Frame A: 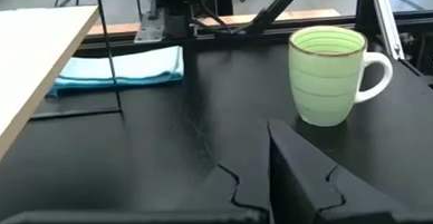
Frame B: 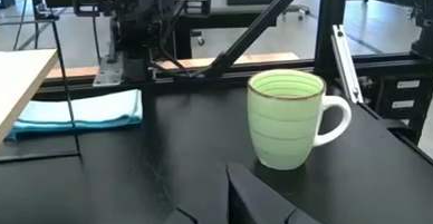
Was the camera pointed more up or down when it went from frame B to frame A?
Down.
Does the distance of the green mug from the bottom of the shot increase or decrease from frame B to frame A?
Increase.
